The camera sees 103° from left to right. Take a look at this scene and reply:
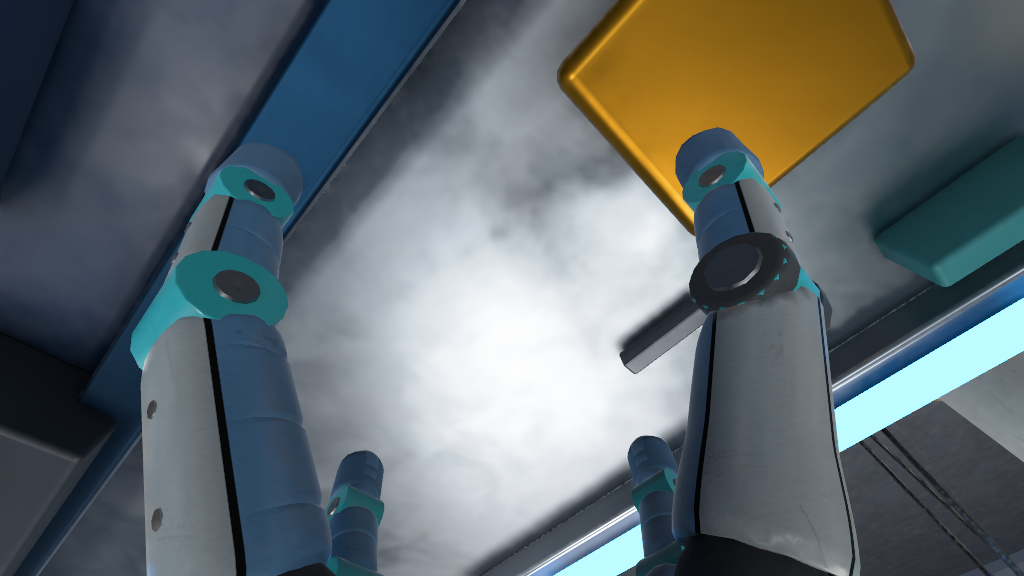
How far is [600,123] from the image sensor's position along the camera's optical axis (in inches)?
5.62

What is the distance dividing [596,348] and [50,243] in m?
0.273

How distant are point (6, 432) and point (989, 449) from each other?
2848 mm

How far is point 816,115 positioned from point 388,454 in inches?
12.55

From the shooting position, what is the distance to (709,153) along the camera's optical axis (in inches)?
3.42

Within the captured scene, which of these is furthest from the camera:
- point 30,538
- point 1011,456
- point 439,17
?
point 1011,456

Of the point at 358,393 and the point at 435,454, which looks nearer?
the point at 358,393

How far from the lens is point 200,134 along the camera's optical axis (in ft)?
0.506

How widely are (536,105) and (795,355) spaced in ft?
0.579

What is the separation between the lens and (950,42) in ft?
0.634

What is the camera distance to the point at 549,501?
1.144 ft

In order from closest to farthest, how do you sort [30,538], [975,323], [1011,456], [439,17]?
[439,17]
[30,538]
[975,323]
[1011,456]

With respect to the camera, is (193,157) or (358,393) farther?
(358,393)

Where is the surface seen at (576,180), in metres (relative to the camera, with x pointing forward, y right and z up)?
(0.216, 0.034, 0.056)

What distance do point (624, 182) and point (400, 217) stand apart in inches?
4.74

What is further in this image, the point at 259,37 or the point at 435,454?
the point at 435,454

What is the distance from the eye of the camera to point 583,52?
5.18 inches

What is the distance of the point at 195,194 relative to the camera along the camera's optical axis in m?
0.166

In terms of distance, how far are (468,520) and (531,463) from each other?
88 millimetres

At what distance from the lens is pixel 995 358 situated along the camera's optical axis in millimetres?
247

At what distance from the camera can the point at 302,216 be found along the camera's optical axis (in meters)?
0.159

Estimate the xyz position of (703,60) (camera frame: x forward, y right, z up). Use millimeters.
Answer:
(133, 62, 74)

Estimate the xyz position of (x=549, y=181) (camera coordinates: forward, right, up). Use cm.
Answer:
(21.5, 2.0, 5.6)
